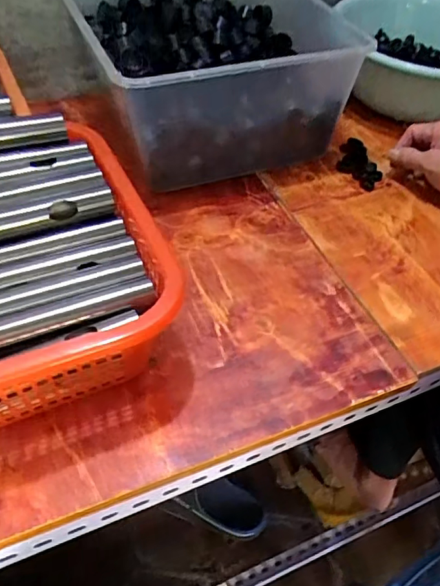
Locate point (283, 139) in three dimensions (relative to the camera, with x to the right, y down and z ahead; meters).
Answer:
(0.078, -0.184, 0.611)

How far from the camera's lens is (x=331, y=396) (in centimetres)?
41.3

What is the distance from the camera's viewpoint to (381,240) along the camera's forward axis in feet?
1.819

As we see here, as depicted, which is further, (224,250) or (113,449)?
(224,250)

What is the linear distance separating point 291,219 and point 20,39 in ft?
1.530

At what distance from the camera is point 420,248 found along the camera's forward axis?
0.547 m

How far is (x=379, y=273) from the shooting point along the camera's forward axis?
1.706ft

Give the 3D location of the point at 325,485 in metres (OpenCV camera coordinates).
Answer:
(0.205, 0.375, 0.905)

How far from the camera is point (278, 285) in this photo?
503 millimetres

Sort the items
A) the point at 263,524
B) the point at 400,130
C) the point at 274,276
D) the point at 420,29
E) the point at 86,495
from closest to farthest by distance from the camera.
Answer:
the point at 86,495 → the point at 274,276 → the point at 400,130 → the point at 420,29 → the point at 263,524

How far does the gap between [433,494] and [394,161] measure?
616 millimetres

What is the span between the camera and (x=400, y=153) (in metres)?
0.609

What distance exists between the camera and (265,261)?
0.528 meters

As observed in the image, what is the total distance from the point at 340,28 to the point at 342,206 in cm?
33.1

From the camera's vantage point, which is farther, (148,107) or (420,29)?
(420,29)

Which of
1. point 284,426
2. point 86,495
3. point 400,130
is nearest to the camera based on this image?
point 86,495

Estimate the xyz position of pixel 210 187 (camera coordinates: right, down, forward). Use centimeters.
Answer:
(-1.0, -12.6, 61.2)

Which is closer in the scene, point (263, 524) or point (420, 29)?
point (420, 29)

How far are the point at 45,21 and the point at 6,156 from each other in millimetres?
319

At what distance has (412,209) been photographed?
0.584 m

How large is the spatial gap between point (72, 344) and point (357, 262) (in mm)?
329

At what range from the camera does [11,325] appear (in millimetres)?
368

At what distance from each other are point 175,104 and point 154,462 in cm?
36.0
